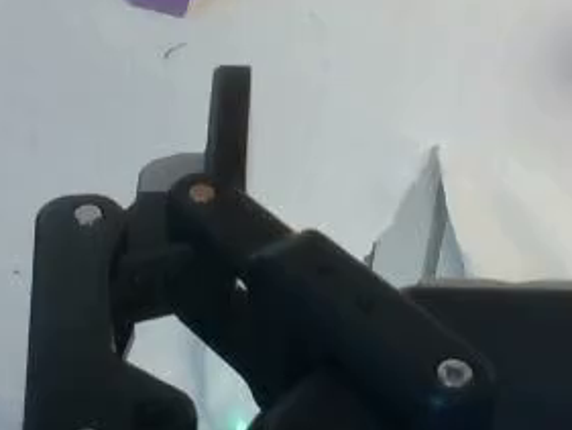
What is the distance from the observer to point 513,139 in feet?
2.25

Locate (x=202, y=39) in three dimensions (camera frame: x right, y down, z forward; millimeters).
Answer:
(-43, -91, 650)

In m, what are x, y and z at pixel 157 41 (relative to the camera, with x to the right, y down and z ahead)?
(-0.067, -0.090, 0.653)

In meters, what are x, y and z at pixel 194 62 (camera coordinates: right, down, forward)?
(-0.049, -0.081, 0.661)

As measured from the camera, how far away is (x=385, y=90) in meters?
0.67

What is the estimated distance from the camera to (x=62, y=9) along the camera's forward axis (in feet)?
2.11

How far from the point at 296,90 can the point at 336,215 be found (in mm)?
96

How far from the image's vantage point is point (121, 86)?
0.68 m

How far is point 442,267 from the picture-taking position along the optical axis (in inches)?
29.58

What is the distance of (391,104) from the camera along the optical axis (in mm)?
673

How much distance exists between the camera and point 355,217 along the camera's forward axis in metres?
0.73

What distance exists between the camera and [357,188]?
2.354 ft

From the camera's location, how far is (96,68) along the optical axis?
668mm
